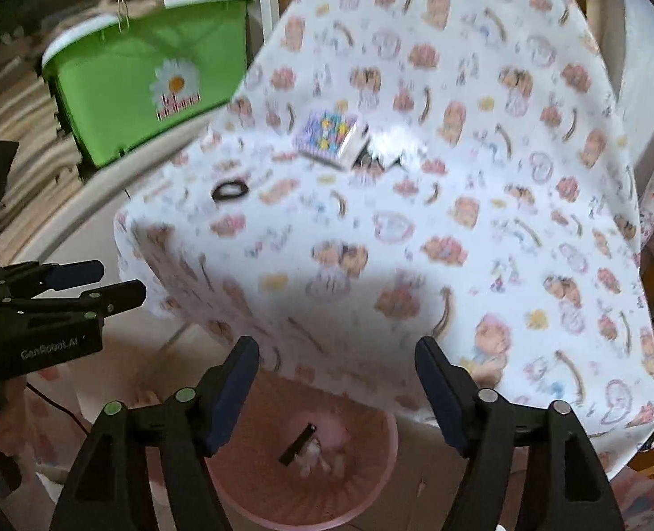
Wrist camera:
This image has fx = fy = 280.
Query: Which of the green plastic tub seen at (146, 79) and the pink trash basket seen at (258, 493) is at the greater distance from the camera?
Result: Looks like the pink trash basket.
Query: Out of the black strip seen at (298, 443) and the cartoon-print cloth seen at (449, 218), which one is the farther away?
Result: The black strip is further away.
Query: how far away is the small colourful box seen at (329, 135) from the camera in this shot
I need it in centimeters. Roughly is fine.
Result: Looks like 25 centimetres.
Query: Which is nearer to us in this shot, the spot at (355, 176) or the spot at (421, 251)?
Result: The spot at (421, 251), I think.
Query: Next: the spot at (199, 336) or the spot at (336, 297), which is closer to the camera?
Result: Looks like the spot at (336, 297).
